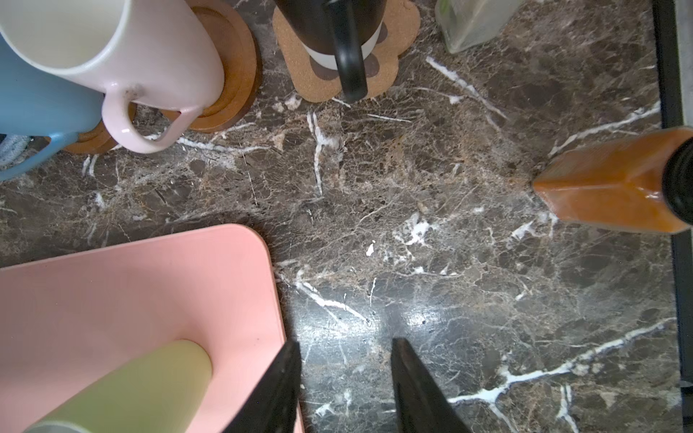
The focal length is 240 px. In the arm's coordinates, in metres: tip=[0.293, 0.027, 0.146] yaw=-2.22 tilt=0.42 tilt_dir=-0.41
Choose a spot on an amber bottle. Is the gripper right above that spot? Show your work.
Amber bottle: pixel (607, 191)
Spot straight below the gripper: (359, 262)
Offset right in the image ≈ 0.153 m
Offset up in the image ≈ 0.060 m
Image right, in the arm's axes = (cos(yaw), sin(yaw)) = (cos(-2.22), sin(-2.22)) = (-0.605, -0.797)
Image up, in the arm's axes = (-sin(yaw), cos(yaw)) = (0.797, -0.605)
Move = offset right × image right + offset up × image up = 0.153 × (-0.605, -0.797) + 0.060 × (0.797, -0.605) = (-0.045, -0.158) m
New position = tip + move = (0.293, 0.027) + (-0.045, -0.158) = (0.248, -0.131) m
Length of the move = √((-0.045)² + (-0.158)²) = 0.164 m
Lined up (within 0.02 m)? 0.164 ≥ 0.02, so no
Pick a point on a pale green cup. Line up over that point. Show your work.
Pale green cup: pixel (131, 386)
Spot straight below the gripper: (359, 262)
Offset right in the image ≈ -0.160 m
Offset up in the image ≈ -0.069 m
Image right, in the arm's axes = (cos(yaw), sin(yaw)) = (cos(-2.22), sin(-2.22)) = (-0.605, -0.797)
Image up, in the arm's axes = (-sin(yaw), cos(yaw)) = (0.797, -0.605)
Move = offset right × image right + offset up × image up = -0.160 × (-0.605, -0.797) + (-0.069) × (0.797, -0.605) = (0.042, 0.169) m
New position = tip + move = (0.293, 0.027) + (0.042, 0.169) = (0.335, 0.196) m
Length of the move = √(0.042² + 0.169²) = 0.174 m
Lined up to begin with (within 0.02 m)? 0.174 ≥ 0.02, so no
